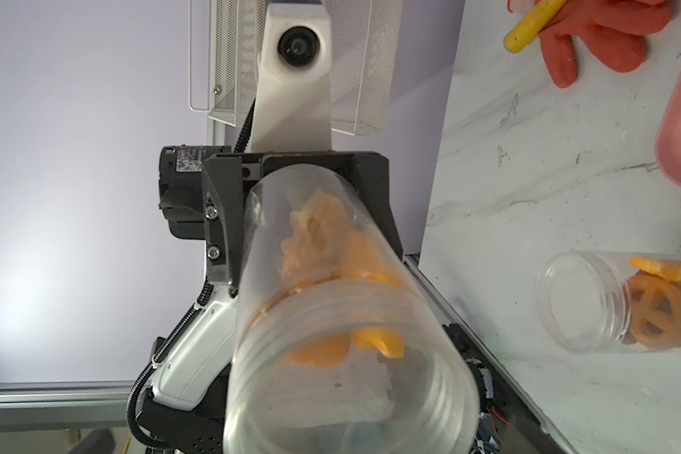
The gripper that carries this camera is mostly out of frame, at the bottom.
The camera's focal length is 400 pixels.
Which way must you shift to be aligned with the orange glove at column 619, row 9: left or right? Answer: right
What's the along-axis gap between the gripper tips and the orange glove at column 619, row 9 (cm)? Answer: 33.8
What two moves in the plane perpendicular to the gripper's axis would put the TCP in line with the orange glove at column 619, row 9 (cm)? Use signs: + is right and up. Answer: 27.6, 8.2
